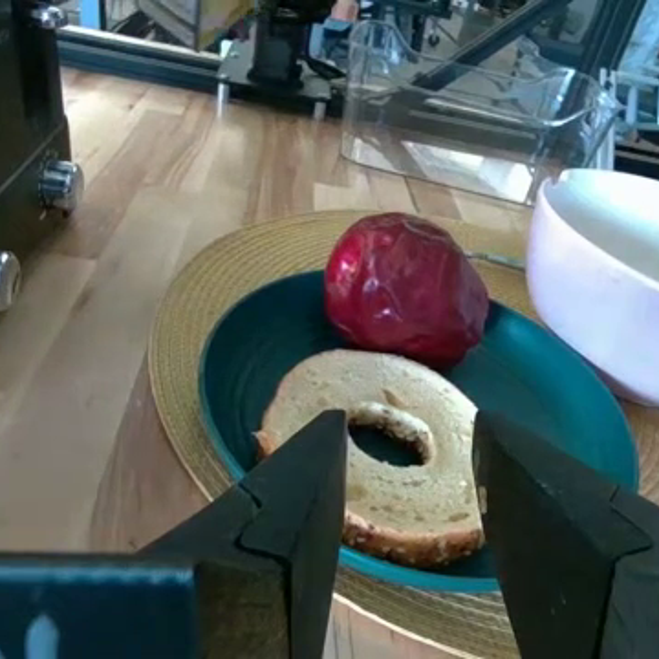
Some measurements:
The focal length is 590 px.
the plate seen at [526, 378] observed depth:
0.325 m.
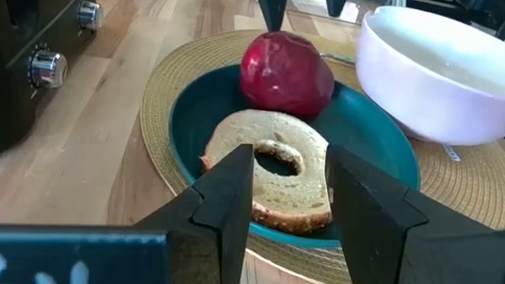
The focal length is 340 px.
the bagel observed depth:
0.223 m.
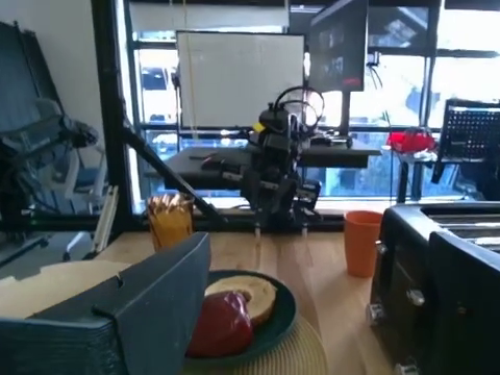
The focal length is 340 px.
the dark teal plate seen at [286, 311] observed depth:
0.459 m.
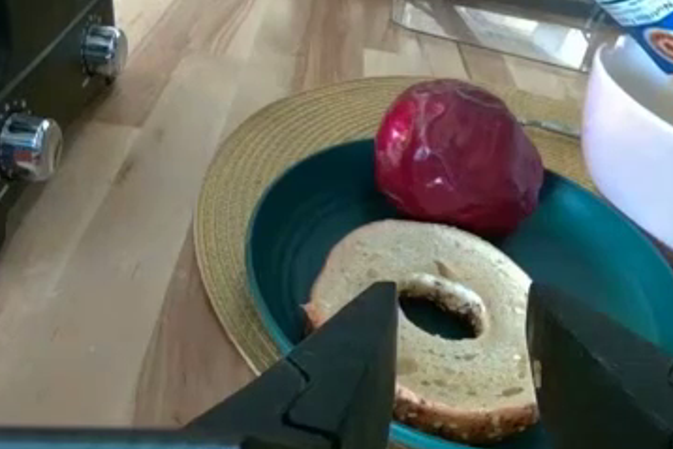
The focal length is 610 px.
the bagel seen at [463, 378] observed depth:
0.223 m.
